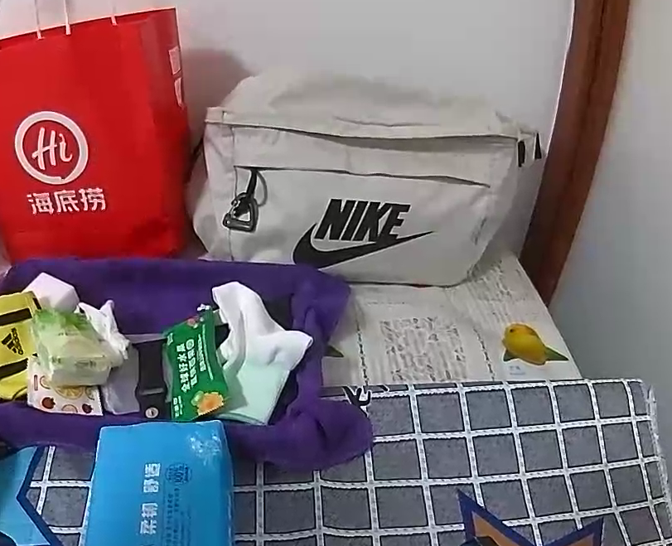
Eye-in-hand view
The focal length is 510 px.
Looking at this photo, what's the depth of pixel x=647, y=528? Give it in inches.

13.1 inches

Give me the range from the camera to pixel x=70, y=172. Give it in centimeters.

47.0 centimeters

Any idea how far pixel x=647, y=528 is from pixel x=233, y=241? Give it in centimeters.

47.3 centimeters

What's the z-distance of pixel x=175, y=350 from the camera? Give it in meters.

0.433 meters

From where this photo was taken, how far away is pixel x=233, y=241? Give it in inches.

20.0 inches

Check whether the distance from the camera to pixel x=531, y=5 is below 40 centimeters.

no

